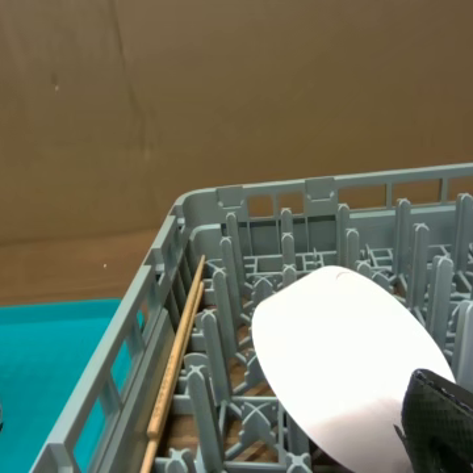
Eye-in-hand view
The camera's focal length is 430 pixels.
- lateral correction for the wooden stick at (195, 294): left 0.2 inches
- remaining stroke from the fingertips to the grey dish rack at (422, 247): 9.7 inches
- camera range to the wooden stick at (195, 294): 16.0 inches
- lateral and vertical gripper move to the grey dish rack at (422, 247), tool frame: right 7.3 inches / down 3.3 inches
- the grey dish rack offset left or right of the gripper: right 7.3 inches
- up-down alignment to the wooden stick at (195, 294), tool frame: down 5.9 inches
